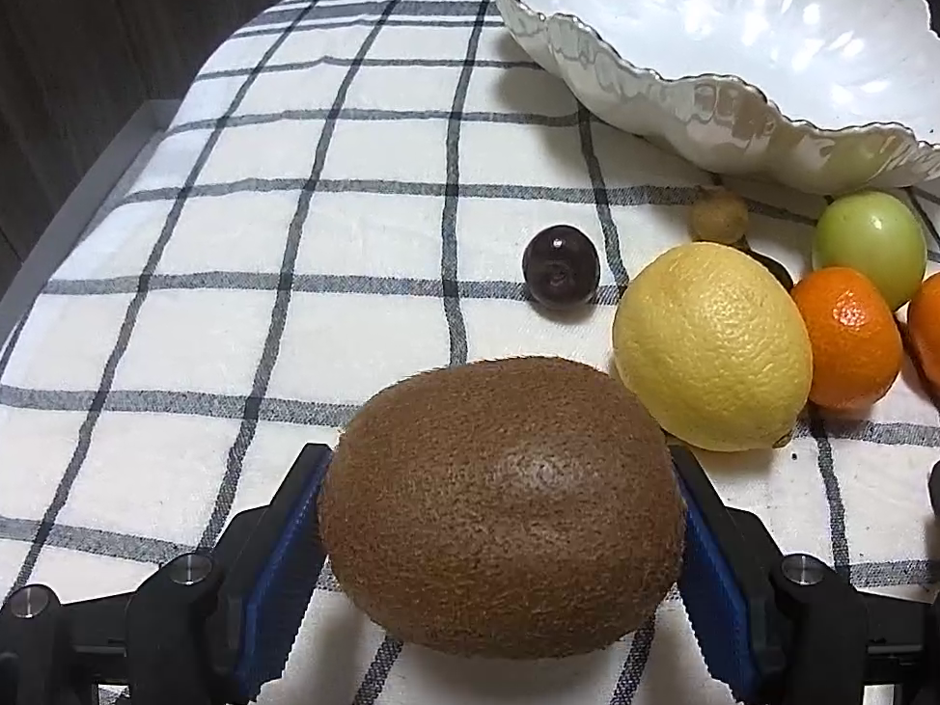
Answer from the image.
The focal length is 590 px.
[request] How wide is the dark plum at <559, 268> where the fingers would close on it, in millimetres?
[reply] Roughly 26 mm
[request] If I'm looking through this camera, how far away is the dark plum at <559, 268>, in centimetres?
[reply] Roughly 19.2 cm
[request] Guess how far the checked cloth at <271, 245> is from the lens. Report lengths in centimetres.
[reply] Roughly 22.0 cm
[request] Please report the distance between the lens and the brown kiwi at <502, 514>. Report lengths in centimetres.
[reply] Roughly 7.6 cm
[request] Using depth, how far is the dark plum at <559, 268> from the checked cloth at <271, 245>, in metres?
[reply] Roughly 0.112 m
